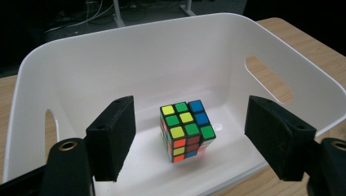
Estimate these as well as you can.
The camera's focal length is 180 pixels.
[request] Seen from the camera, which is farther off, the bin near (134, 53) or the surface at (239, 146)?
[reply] surface at (239, 146)
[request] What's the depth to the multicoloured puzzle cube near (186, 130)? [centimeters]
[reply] 21.3
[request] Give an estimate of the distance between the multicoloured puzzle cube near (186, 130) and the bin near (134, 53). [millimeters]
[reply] 115
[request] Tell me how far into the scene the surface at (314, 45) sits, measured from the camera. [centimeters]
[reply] 46.8
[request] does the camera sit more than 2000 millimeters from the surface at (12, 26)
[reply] No
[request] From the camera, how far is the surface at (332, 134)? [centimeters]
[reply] 29.8
